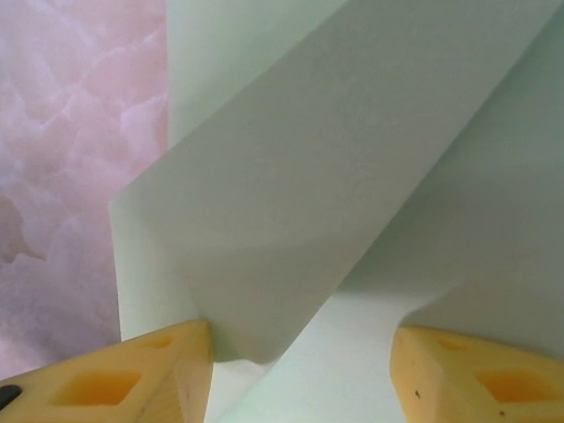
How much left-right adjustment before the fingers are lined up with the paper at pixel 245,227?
0.6 in left
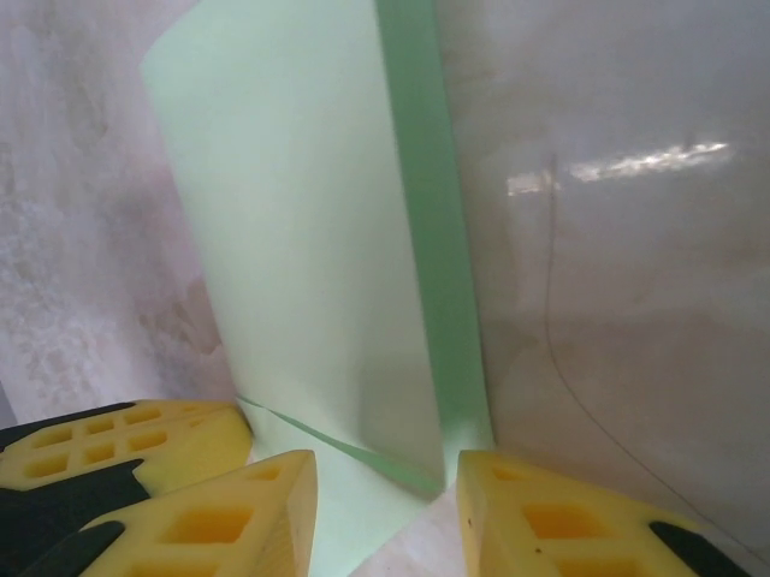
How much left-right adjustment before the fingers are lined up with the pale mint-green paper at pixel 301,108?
0.7 in left
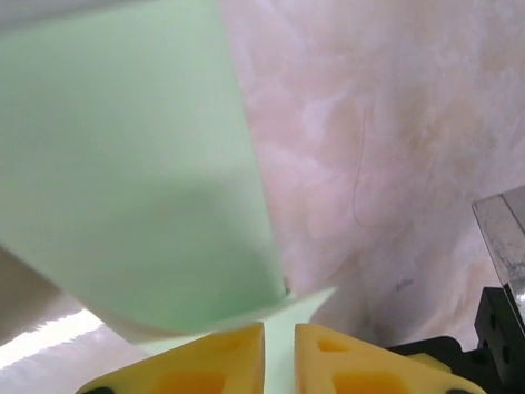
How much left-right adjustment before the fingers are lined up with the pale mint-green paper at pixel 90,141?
1.7 in left
